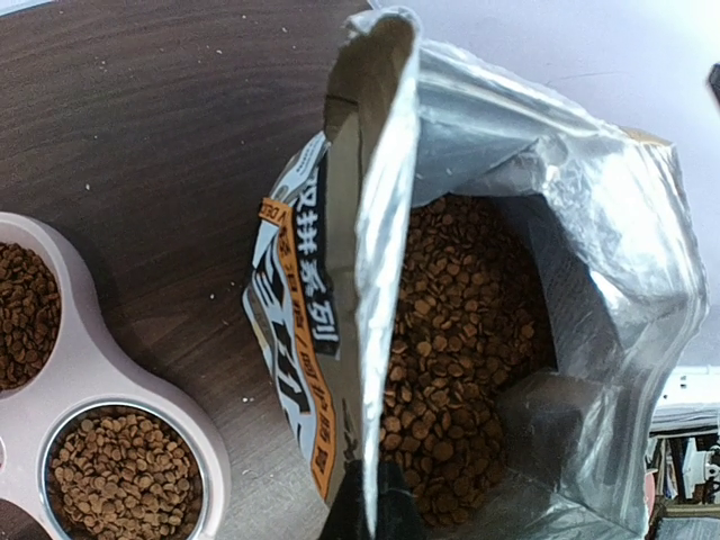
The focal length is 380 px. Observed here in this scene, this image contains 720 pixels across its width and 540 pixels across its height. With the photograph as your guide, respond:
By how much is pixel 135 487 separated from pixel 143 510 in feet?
0.057

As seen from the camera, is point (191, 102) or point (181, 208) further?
point (191, 102)

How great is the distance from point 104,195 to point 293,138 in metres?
0.206

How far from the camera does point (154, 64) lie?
317 mm

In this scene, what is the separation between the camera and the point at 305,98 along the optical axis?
0.412 metres

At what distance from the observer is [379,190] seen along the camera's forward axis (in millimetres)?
62

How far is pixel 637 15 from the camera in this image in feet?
1.115

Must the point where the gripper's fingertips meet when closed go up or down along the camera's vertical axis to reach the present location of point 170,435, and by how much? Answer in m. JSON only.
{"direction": "down", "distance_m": 0.055}

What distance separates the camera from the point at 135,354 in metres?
0.253

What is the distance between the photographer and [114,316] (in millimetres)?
251

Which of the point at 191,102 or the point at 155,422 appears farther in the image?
the point at 191,102

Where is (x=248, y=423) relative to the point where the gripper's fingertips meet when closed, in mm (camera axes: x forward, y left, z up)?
(193, 102, -64)

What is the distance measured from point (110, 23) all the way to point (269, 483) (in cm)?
51.5

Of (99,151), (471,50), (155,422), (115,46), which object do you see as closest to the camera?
(155,422)

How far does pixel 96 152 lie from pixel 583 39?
62.3 centimetres

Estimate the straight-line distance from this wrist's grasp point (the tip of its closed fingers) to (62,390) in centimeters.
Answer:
21.5

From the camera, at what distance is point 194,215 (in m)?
0.308

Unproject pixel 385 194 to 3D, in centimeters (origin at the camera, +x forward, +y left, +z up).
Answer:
(6.2, -0.2, 1.5)

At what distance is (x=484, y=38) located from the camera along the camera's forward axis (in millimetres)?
518

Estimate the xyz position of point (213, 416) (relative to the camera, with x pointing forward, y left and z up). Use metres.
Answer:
(0.272, 0.126, -0.108)

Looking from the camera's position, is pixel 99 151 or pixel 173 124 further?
pixel 173 124

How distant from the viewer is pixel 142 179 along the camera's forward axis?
289 mm

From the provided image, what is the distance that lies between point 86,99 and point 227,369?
29.8 centimetres

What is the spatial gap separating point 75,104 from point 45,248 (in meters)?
0.176

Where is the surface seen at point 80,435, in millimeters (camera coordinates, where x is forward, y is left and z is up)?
(185, 192, -102)

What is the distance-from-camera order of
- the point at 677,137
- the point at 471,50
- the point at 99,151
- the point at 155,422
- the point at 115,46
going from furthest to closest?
1. the point at 471,50
2. the point at 677,137
3. the point at 115,46
4. the point at 99,151
5. the point at 155,422

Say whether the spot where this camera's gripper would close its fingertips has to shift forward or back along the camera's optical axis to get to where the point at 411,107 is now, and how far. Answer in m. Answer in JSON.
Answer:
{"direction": "back", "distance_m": 0.034}
